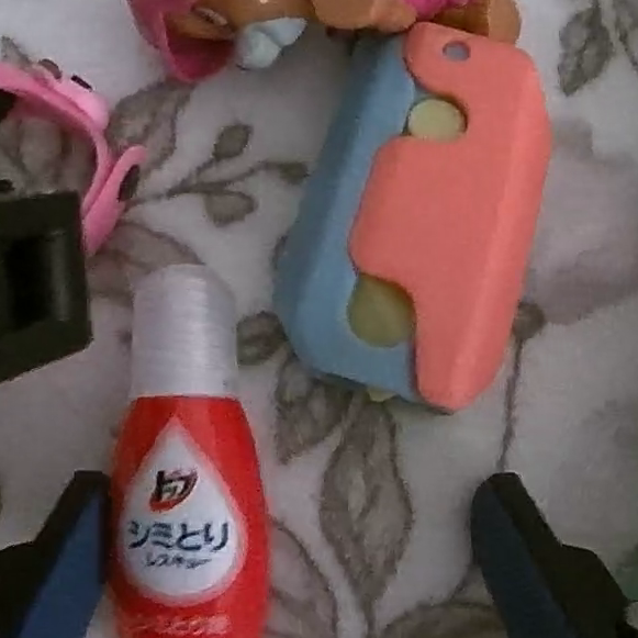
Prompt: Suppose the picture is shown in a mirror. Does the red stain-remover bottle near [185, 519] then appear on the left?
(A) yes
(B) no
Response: (B)

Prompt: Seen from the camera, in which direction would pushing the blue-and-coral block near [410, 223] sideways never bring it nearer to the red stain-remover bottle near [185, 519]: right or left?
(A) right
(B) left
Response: (A)

